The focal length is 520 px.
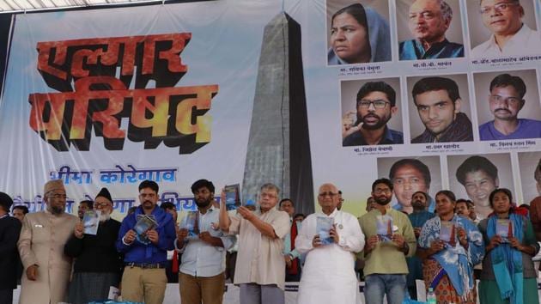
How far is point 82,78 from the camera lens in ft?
25.8

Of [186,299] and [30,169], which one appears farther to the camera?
[30,169]

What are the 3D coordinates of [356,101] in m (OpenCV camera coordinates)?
(1.18, -0.68, 7.04)

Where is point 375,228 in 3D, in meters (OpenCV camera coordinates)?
(0.78, 0.56, 3.82)

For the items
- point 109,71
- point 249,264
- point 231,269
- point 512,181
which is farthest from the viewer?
point 109,71

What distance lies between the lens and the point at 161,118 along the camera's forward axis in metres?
7.50

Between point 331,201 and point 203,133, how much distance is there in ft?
12.8

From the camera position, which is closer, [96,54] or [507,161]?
[507,161]

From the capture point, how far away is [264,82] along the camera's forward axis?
24.0 ft

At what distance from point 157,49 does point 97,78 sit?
101 centimetres

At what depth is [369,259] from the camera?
12.5 ft

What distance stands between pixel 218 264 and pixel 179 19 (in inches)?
198

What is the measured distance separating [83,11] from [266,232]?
6178 millimetres

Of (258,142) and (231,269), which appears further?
(258,142)

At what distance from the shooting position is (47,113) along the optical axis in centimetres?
775

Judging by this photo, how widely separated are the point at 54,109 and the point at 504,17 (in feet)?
21.7

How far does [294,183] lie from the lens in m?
6.75

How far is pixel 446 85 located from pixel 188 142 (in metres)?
3.65

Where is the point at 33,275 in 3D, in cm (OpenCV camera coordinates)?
(-183, 95, 399)

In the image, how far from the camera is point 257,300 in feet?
12.1

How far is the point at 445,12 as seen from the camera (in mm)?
7262

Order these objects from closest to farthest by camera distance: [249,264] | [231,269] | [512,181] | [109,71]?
[249,264], [231,269], [512,181], [109,71]

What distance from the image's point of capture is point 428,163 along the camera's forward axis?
21.9 feet
